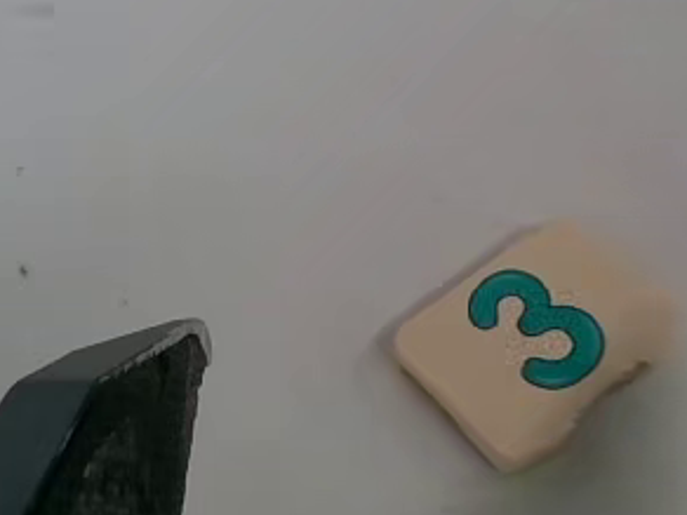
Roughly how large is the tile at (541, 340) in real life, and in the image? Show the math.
True span ≈ 2.6 cm
Edges: (474, 266), (595, 401)
Apparent span = √((595 - 474)² + (401 - 266)²) = 181 px
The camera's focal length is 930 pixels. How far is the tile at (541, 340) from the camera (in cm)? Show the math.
Depth = focal length × true span / apparent span = 930 × 2.6 / 181 = 13.4 cm
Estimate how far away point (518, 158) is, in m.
0.153
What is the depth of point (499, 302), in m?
0.133
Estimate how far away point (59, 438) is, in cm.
6.9
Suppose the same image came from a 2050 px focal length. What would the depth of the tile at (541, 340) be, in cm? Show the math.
Depth = focal length × true span / apparent span = 2050 × 2.6 / 181 = 29.4 cm
